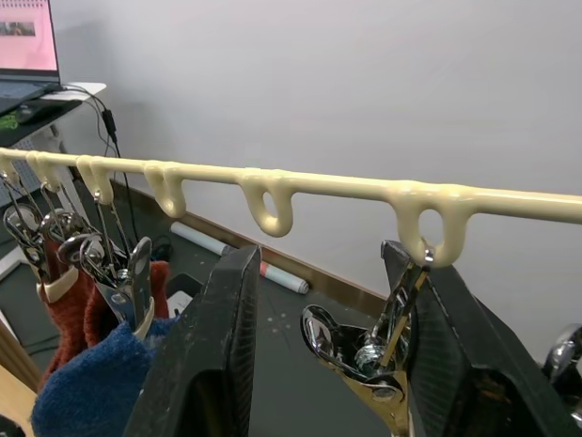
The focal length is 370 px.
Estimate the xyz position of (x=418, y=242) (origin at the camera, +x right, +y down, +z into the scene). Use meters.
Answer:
(0.027, 0.005, 0.076)

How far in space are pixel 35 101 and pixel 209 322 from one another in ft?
3.50

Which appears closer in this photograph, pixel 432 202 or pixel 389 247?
pixel 432 202

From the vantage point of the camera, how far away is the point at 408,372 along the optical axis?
0.264 ft

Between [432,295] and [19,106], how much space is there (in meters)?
1.09

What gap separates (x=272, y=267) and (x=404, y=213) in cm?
114.7

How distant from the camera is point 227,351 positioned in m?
0.06

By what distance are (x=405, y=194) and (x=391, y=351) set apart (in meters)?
0.04

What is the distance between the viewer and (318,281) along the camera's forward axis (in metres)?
1.17

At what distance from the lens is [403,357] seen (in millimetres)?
80

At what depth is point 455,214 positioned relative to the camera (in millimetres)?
67

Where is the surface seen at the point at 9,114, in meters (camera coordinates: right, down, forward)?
(-0.669, -0.248, 0.858)

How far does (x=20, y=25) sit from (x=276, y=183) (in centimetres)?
120.5

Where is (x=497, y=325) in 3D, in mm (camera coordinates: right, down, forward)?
(38, 20, 66)

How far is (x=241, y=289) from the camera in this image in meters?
0.07

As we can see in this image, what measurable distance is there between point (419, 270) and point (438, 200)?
0.76 inches

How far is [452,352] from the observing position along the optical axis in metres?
0.06

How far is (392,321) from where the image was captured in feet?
0.28

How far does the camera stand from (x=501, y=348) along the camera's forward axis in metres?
0.06
